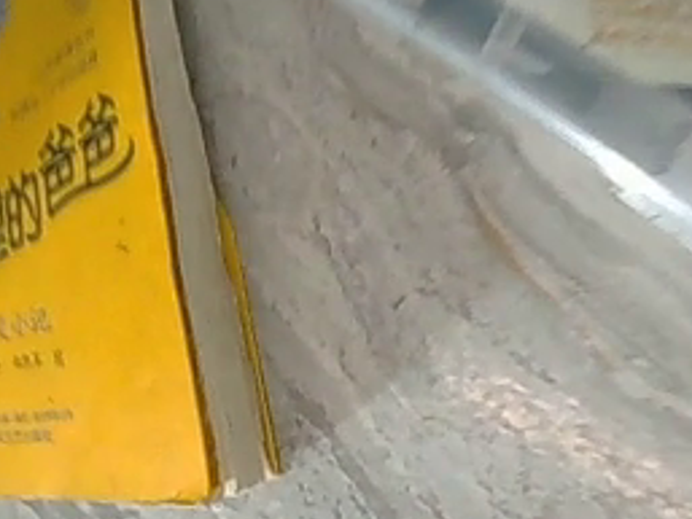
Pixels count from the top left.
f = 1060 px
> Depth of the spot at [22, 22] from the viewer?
227 mm.
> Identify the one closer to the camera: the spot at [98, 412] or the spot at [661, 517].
The spot at [661, 517].
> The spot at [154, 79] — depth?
203 mm.
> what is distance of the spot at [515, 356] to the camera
182 mm.
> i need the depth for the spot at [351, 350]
205 mm.
